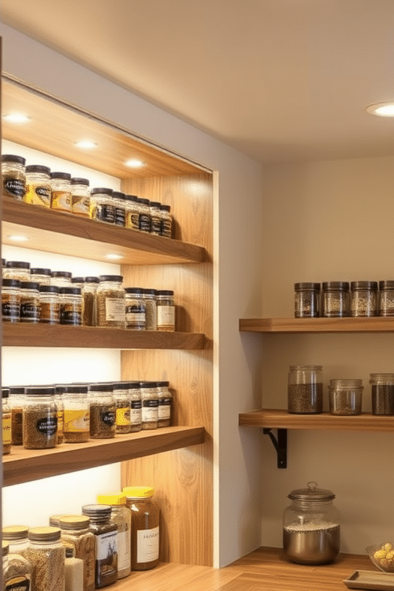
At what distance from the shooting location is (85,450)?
233 cm

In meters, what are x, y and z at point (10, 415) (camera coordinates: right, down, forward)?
(-0.46, 0.30, 2.26)

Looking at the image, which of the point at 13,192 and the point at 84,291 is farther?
the point at 84,291

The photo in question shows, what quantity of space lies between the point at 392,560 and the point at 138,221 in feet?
4.65

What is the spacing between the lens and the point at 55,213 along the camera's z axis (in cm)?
222

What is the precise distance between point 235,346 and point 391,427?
636 mm

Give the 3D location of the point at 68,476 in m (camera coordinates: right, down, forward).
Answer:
(-0.41, 0.58, 2.90)

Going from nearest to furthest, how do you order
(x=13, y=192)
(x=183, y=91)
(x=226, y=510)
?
(x=13, y=192), (x=183, y=91), (x=226, y=510)

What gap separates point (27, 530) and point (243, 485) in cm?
110

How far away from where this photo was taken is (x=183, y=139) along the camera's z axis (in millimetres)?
2934

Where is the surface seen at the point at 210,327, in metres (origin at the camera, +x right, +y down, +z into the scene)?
(0.05, 0.11, 3.18)

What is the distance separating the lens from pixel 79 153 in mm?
2813

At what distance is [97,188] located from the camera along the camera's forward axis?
2.76 meters

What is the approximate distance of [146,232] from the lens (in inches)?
113

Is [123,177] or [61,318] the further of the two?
[123,177]

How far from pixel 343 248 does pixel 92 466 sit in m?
1.59

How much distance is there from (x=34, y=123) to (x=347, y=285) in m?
1.41

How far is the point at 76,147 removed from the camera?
273cm

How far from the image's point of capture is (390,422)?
10.2 ft

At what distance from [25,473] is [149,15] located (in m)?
1.04

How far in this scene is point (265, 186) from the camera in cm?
369

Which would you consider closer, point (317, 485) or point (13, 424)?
point (13, 424)

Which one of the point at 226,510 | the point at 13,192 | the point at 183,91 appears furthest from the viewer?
the point at 226,510
